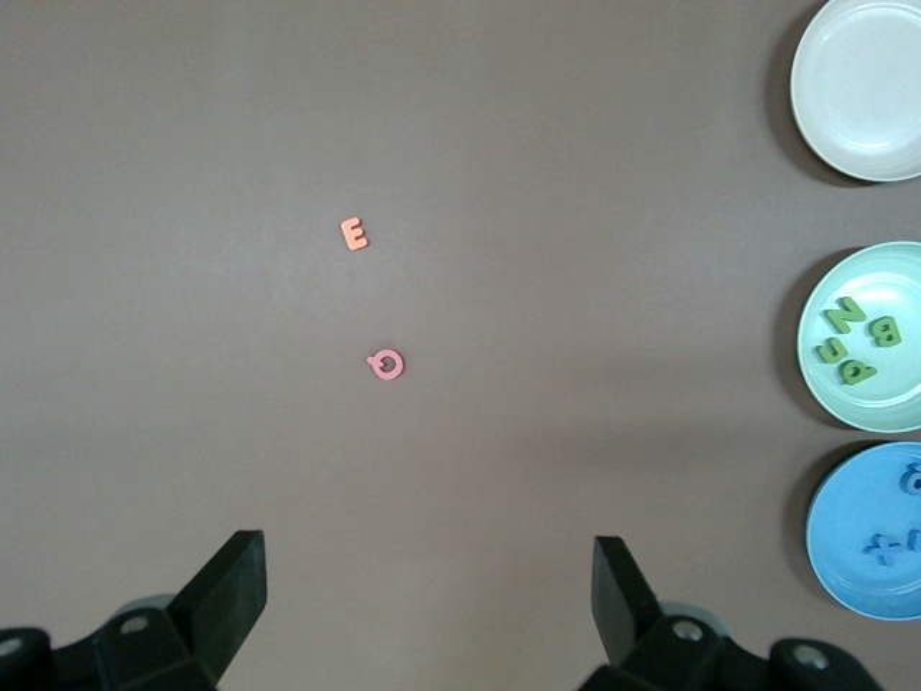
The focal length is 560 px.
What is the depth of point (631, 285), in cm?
59.5
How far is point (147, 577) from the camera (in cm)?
64.1
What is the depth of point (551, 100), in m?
0.580
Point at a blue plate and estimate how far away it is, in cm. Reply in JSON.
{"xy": [865, 514], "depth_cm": 60.4}
